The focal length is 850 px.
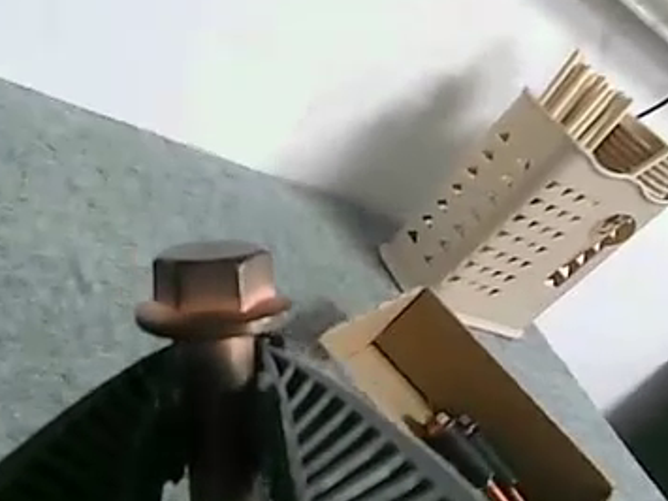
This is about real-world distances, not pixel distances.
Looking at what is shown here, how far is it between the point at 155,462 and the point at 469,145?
61.2cm

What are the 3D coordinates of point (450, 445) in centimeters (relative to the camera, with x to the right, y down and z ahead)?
(6.4, 10.8, 48.1)

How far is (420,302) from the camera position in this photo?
52.3cm

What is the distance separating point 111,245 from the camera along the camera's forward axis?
0.417 m

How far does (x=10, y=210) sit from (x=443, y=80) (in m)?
0.347

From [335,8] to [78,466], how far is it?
470mm

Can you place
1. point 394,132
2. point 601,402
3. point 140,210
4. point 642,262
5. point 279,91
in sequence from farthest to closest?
point 601,402 > point 642,262 > point 394,132 > point 279,91 > point 140,210

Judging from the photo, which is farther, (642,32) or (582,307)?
(582,307)

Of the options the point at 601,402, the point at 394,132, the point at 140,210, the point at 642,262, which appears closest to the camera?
the point at 140,210

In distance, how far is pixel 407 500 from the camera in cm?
9.1

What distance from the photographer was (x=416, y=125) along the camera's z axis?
645mm

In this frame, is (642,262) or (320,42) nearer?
(320,42)

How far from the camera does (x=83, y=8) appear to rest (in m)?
0.455

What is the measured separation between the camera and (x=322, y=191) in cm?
65.2

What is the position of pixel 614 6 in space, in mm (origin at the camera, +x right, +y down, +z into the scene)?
(204, -179, 647)

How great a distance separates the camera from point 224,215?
1.716 feet

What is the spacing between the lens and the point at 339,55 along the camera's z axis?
0.563 m

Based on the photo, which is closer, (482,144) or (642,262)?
(482,144)

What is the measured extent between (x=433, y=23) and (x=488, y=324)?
23.8 cm

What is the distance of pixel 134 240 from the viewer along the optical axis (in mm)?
436

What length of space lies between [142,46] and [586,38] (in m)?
0.347

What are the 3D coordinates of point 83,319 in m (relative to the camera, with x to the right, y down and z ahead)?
(-0.109, 0.030, 0.363)

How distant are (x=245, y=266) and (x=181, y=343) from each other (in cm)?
1.3
